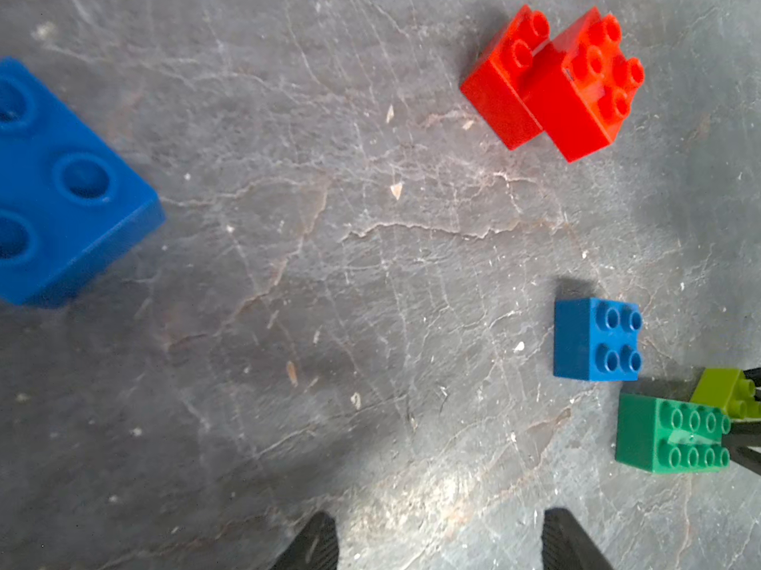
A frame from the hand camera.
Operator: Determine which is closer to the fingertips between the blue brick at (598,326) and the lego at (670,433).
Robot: Looks like the blue brick.
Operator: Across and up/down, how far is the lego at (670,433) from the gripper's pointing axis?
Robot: Go 0.111 m right and 0.038 m down.
